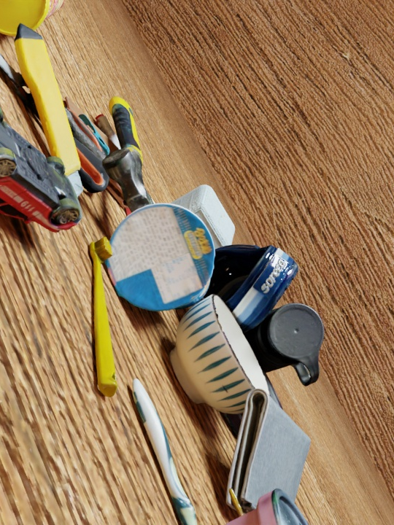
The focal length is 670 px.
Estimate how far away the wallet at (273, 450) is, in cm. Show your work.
Opposite edges: (268, 394), (239, 512)
Real span across the view ≈ 11.1 cm
Span in pixels = √((268 − 239)² + (512 − 394)²) = 122 px
Distance from the camera = focal length × real span / span in pixels = 670 × 11.1 / 122 = 61.0 cm
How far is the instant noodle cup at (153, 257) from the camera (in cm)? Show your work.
Opposite edges: (105, 261), (214, 261)
Real span across the view ≈ 10.5 cm
Span in pixels = 214 − 105 = 109 px
Distance from the camera = focal length × real span / span in pixels = 670 × 10.5 / 109 = 64.5 cm
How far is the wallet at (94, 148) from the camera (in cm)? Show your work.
Opposite edges: (65, 99), (124, 208)
Real span across the view ≈ 14.6 cm
Span in pixels = √((124 − 65)² + (208 − 99)²) = 124 px
Distance from the camera = focal length × real span / span in pixels = 670 × 14.6 / 124 = 78.9 cm
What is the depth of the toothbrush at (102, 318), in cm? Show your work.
Opposite edges: (101, 238), (107, 397)
Real span across the view ≈ 12.3 cm
Span in pixels = √((107 − 101)² + (397 − 238)²) = 159 px
Distance from the camera = focal length × real span / span in pixels = 670 × 12.3 / 159 = 51.8 cm
